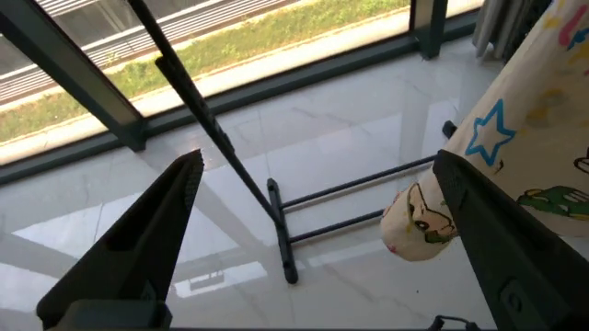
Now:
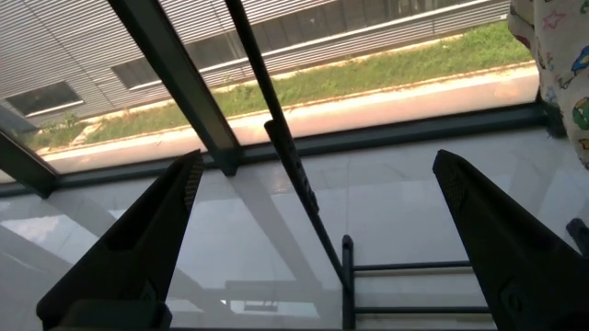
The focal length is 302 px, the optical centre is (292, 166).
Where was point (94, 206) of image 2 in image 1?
out of view
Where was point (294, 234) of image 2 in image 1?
[223, 200]
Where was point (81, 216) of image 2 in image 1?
out of view
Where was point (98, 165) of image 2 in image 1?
out of view
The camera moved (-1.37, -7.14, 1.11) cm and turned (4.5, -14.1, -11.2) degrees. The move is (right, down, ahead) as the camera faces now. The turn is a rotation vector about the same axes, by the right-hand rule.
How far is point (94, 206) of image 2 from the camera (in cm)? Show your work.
In image 1: out of view, so can't triangulate
Depth ≈ 156.4 cm
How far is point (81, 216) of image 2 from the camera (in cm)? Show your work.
In image 1: out of view, so can't triangulate
Depth ≈ 154.2 cm
